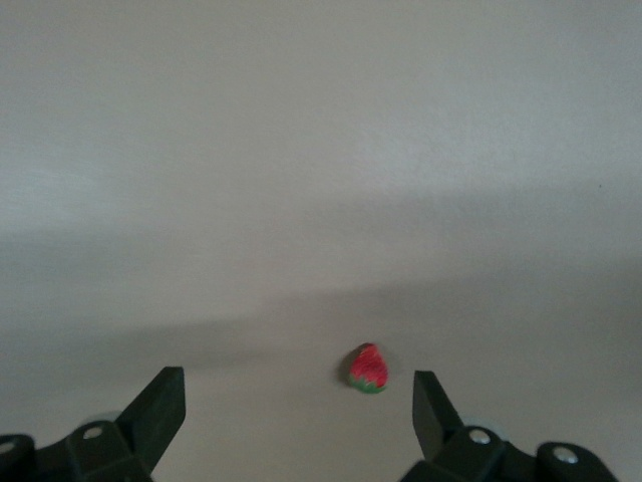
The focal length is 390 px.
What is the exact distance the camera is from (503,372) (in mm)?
346

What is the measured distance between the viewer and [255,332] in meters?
0.30

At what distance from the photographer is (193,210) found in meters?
0.28

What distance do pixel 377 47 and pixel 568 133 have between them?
0.594 feet

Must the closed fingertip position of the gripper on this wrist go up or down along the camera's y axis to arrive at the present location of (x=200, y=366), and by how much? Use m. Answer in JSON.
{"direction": "down", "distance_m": 0.031}

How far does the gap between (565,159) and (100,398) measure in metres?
0.42

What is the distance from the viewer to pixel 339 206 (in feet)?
0.99

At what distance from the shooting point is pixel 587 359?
0.36m

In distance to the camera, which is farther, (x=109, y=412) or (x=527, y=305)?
(x=527, y=305)

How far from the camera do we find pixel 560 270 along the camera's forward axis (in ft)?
1.13

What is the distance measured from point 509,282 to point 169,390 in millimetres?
296

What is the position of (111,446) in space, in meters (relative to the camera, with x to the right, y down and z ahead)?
(-0.054, 0.051, 0.099)

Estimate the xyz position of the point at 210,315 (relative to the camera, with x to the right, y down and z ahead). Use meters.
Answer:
(-0.087, 0.054, 0.296)

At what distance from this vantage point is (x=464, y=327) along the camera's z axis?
335mm

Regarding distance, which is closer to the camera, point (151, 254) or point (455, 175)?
point (151, 254)

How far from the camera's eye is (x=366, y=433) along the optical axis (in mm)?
330

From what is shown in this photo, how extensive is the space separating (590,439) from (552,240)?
0.660ft

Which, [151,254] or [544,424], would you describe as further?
[544,424]

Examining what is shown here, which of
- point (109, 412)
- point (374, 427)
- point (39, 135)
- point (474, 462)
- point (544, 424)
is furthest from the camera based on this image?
point (544, 424)

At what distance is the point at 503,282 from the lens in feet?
1.10

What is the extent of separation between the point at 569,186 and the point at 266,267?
0.27m

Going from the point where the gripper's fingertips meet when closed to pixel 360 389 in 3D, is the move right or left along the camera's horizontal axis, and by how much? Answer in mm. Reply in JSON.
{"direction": "right", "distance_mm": 39}

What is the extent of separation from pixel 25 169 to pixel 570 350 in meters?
0.47

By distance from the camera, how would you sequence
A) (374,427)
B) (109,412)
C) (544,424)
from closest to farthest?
(109,412) → (374,427) → (544,424)

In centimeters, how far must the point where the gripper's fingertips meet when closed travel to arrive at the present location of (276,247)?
15.0

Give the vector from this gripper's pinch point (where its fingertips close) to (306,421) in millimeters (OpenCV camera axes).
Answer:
(-4, 83, 155)

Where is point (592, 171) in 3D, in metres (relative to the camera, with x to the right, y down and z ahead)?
(0.236, -0.065, 0.339)
